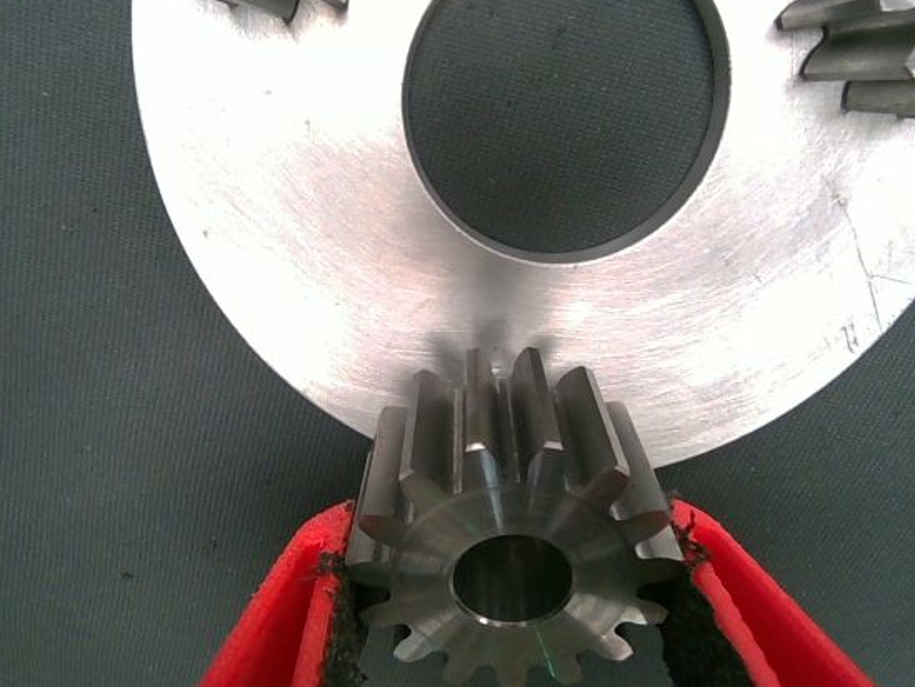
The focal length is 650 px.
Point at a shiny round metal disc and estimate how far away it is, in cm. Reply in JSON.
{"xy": [819, 215], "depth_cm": 10.9}
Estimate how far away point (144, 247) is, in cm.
12.0
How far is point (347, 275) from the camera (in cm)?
11.5
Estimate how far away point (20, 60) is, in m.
0.109
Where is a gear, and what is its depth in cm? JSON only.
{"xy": [512, 532], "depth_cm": 7.7}
